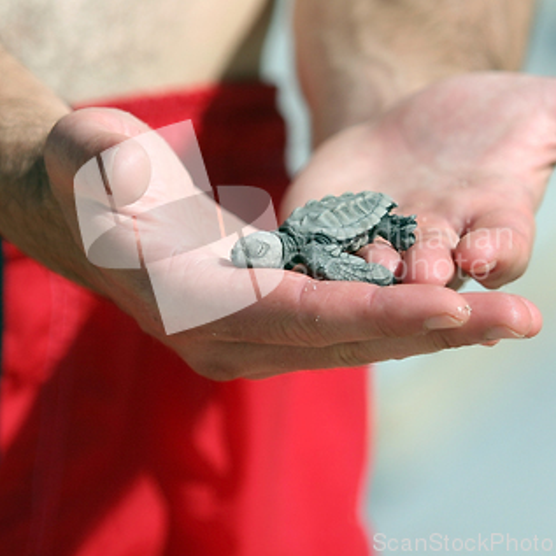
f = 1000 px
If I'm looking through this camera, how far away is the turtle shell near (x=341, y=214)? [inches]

Approx. 14.7 inches

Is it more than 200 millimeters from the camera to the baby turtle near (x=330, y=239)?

Yes

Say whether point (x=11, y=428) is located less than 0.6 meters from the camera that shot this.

Yes

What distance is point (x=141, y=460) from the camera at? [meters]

Approx. 0.432 meters

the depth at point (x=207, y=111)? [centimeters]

Approx. 45.6 centimeters

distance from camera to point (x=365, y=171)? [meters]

Approx. 0.430 meters

